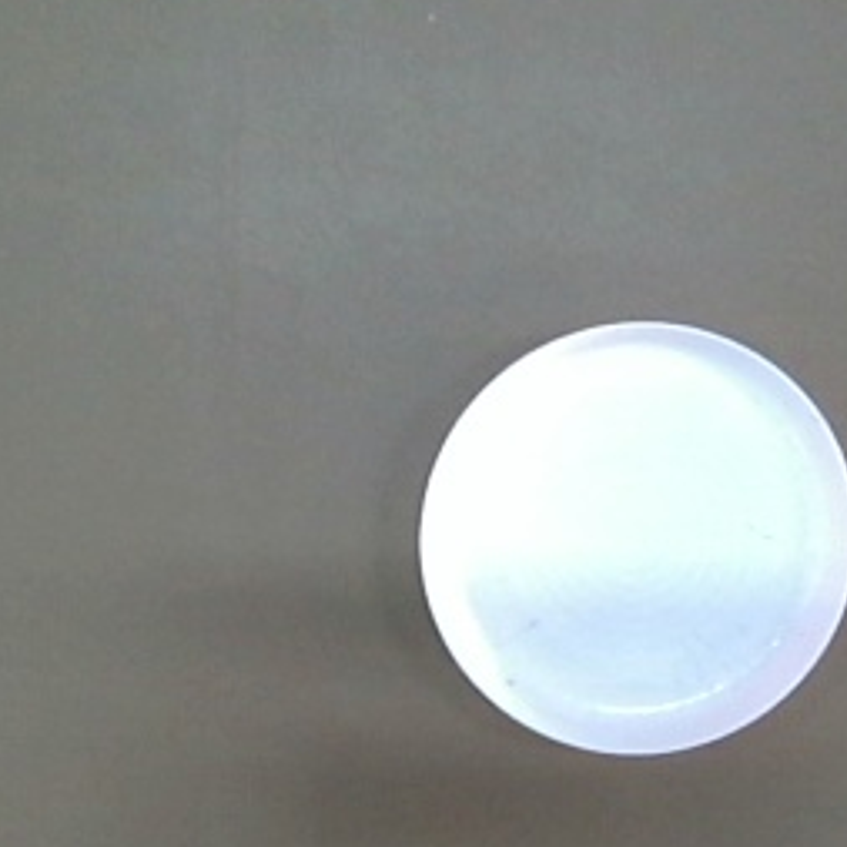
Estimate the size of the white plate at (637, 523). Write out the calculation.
Actual size ≈ 18.4 cm
Opposite edges: (484, 692), (792, 384)
Apparent size = sqrt((792 - 484)^2 + (692 - 384)^2) = 436 px
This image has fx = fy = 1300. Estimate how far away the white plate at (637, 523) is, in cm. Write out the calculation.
Depth = focal length * actual size / apparent size = 1300 * 18.4 / 436 = 54.9 cm
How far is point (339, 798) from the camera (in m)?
0.583
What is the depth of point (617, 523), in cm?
55.9
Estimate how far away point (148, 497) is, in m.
0.562
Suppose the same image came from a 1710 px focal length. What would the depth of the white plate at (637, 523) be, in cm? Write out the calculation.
Depth = focal length * actual size / apparent size = 1710 * 18.4 / 436 = 72.2 cm
